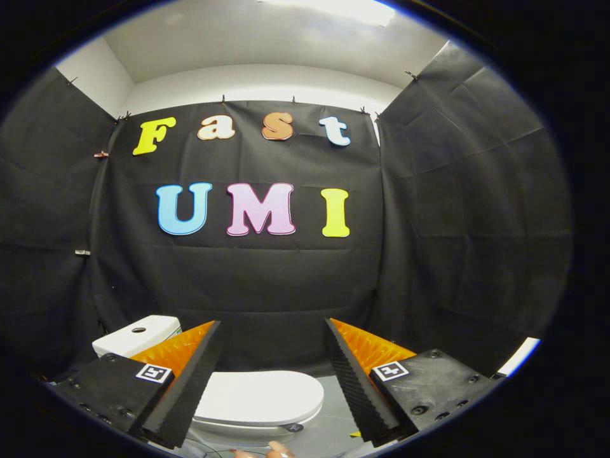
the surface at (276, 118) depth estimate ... 1293 mm
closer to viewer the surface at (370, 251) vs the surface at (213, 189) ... The surface at (213, 189)
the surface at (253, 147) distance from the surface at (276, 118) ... 376 mm
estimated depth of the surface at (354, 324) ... 1096 mm
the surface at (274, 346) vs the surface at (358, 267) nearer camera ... The surface at (274, 346)
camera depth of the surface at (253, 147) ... 1163 mm
